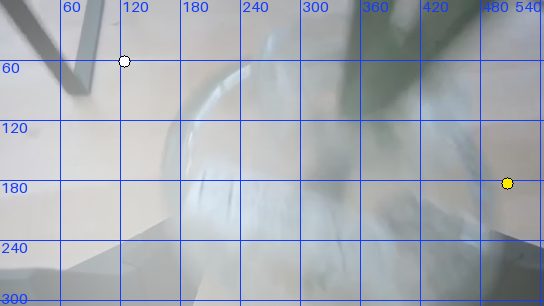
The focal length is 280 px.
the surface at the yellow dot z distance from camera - 15.1cm.
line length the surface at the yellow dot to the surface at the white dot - 24.2cm.
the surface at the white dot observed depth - 17.9cm.
